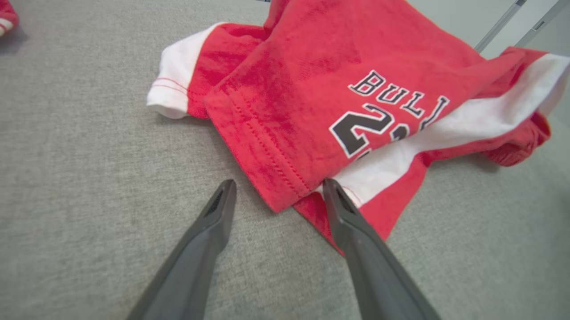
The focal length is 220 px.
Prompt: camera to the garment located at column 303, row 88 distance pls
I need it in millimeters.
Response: 100 millimeters.

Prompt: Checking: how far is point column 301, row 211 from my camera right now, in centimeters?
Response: 10.9 centimeters.

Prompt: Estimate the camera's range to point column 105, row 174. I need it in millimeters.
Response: 93 millimeters.

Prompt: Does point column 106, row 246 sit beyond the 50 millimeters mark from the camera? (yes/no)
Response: Yes.

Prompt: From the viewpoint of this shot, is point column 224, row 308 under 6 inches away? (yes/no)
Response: Yes.

